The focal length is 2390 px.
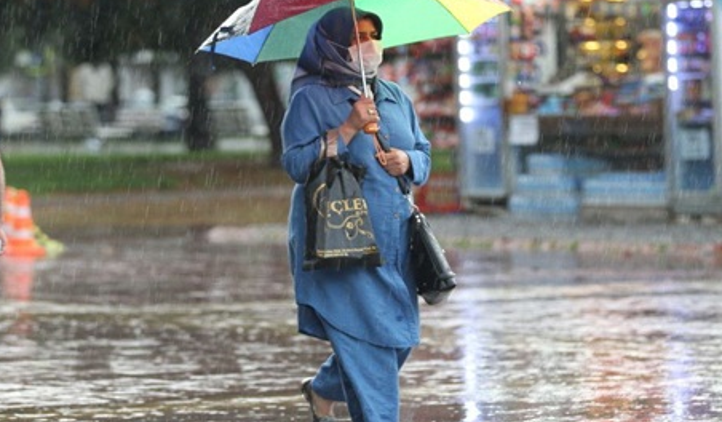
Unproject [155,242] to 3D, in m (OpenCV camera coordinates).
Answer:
(-2.12, 0.32, 24.72)

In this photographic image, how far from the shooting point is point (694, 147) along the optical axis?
80.1 ft

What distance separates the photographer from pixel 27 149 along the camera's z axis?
61.8 meters

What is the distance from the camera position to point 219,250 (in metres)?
23.2

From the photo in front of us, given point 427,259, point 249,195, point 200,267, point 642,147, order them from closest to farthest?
point 427,259, point 200,267, point 642,147, point 249,195

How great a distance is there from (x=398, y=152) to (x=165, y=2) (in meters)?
31.4

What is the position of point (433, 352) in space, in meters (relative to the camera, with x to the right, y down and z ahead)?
(0.40, 0.78, 13.26)

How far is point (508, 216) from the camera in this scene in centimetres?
2633

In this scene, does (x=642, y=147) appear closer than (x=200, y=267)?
No

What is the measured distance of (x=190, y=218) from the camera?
28.9 metres

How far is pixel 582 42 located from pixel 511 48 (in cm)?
94

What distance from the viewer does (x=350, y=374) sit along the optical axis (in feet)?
29.0

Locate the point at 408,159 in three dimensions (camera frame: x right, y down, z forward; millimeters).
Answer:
(177, -195, 8965)

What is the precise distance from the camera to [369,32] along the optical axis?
30.0 feet

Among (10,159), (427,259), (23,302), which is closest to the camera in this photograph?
(427,259)

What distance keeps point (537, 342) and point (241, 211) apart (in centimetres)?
1635

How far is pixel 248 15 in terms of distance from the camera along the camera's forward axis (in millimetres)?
9362

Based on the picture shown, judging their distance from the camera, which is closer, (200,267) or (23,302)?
(23,302)

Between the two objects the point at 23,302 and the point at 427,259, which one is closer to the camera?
the point at 427,259

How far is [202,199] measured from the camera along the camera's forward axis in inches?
1296

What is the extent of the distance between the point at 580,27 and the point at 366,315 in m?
17.2

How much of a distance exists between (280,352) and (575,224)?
38.9ft

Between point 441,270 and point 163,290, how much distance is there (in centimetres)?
979
